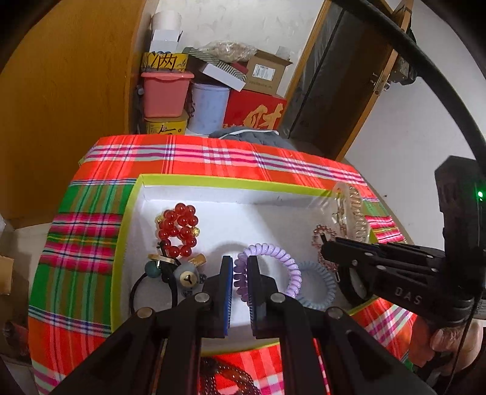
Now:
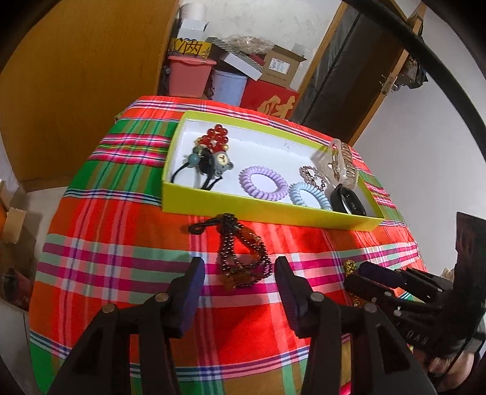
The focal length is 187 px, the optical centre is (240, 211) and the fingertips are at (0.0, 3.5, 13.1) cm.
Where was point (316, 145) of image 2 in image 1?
[318, 191]
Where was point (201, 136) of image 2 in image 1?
[162, 215]
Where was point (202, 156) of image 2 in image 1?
[162, 269]
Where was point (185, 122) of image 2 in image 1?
[141, 190]
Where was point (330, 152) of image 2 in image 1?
[334, 197]
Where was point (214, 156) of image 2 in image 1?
[177, 275]
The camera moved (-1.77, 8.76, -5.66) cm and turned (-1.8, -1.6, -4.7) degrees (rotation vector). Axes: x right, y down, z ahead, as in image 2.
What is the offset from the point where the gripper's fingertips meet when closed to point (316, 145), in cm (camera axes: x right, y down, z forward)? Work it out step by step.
In image 1: (318, 191)
Lens distortion: too large to triangulate
Estimated depth ≈ 28.6 cm
Right of the camera ≈ 13.0 cm
Down from the camera ≈ -11.2 cm
Offset = (right, down, depth) - fingertips = (13.0, -11.2, 28.6) - (0.0, 3.5, 13.1) = (13.0, -14.7, 15.5) cm
Between the fingers? no
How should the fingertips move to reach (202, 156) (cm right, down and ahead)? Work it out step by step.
In image 1: (162, 269)
Lens distortion: significant, but it mostly cancels in the depth
Without the rotation = (162, 269) rotated by (1.8, 1.6, 4.7) degrees = (165, 256)
Parallax in y = 256 - 156 = 100 px
Pixels from centre = 256 - 211 = 45 px
Depth = (focal length × move down - pixels from centre × move ahead) / parallax = (187 × 8.76 - 45 × (-5.66)) / 100 = (1638.12 - (-254.7)) / 100 = 1892.82 / 100 = 18.9 cm
Right of the camera ≈ -4.0 cm
Down from the camera ≈ -5.9 cm
Offset = (right, down, depth) - fingertips = (-4.0, -5.9, 18.9) - (0.0, 3.5, 13.1) = (-4.0, -9.4, 5.8) cm
Between the fingers? no
